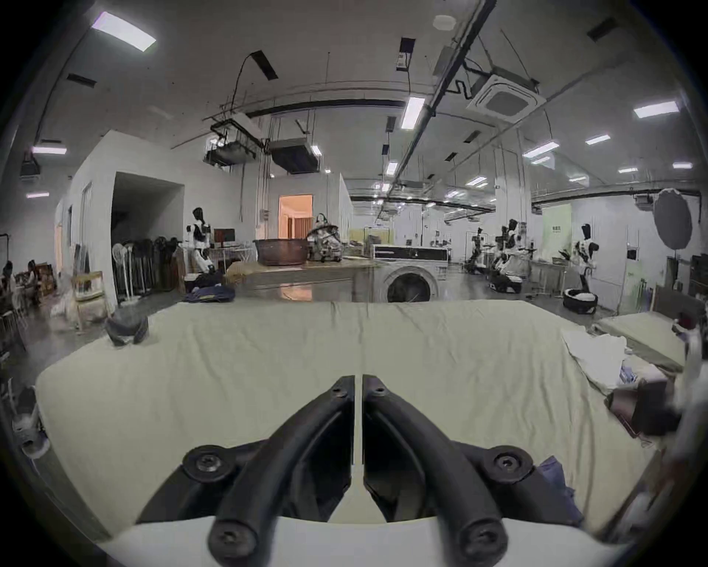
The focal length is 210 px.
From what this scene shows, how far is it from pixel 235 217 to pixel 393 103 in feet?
17.170

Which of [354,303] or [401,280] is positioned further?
[401,280]

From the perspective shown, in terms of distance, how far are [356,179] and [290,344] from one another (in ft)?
27.001

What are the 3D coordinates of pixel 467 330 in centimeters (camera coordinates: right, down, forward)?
(41.3, 16.9, 68.2)

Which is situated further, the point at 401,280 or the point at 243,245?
the point at 243,245

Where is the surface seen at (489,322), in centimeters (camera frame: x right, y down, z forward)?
(55.5, 15.8, 74.0)

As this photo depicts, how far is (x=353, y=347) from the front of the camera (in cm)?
59.5

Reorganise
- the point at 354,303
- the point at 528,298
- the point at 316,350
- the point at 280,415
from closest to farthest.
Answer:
the point at 280,415 < the point at 316,350 < the point at 354,303 < the point at 528,298

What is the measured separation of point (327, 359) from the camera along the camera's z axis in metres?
0.523

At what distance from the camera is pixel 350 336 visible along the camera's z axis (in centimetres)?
66.5

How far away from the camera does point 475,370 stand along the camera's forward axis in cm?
45.4

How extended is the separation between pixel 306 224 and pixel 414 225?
3860mm

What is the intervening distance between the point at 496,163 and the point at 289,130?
7.068 meters

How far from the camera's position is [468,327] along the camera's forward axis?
708 mm

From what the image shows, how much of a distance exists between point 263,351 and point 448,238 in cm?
784.5

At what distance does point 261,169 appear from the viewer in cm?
545.4

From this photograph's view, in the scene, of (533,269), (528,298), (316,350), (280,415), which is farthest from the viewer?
(533,269)

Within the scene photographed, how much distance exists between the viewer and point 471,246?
6595 millimetres

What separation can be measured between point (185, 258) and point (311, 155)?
4.237m

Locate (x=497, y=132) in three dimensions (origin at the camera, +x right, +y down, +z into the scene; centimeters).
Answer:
(481.0, -507.9, 471.1)

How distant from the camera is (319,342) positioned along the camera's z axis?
2.014 ft

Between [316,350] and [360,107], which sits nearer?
[316,350]

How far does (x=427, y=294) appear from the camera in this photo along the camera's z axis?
5.311ft
